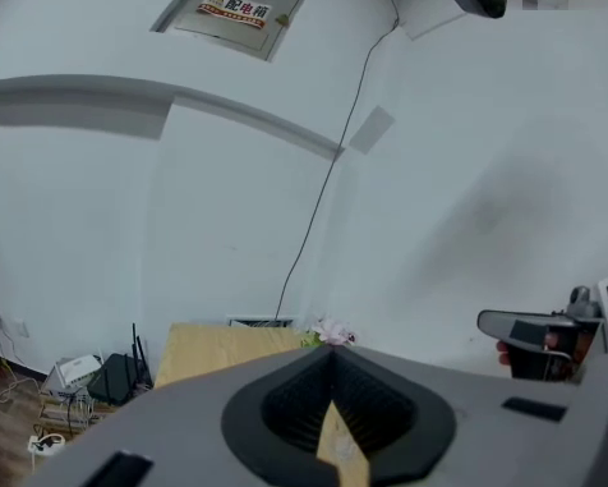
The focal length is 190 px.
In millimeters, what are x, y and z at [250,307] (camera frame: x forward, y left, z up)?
(786, 227, -267)

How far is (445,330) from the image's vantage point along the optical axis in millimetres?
385

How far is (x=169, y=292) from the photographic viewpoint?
0.65 m

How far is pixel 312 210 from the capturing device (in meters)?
0.80

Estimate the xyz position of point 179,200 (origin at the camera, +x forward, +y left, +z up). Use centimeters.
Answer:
(60.8, 42.7, 14.8)

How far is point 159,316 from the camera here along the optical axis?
2.105 ft

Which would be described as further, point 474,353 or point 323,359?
point 474,353

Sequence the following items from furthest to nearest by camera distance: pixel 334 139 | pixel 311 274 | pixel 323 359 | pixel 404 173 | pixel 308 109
pixel 311 274
pixel 334 139
pixel 308 109
pixel 404 173
pixel 323 359

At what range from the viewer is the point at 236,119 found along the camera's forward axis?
2.024ft

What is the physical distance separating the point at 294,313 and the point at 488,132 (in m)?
0.99

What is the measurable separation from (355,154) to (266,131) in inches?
14.95

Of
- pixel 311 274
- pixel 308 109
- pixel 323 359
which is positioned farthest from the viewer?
pixel 311 274

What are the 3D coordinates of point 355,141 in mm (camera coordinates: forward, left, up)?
(738, -208, 432)

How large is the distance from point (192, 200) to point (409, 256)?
73.4 centimetres

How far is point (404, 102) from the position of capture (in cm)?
61.9

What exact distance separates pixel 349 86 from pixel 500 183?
0.71m

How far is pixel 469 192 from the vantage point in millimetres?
384

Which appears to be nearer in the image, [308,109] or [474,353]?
[474,353]

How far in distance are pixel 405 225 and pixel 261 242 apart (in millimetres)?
526

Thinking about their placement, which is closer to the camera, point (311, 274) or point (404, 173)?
point (404, 173)

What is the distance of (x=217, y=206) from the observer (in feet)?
2.17

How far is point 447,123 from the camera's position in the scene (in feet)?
1.47

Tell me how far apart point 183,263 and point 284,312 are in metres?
0.47
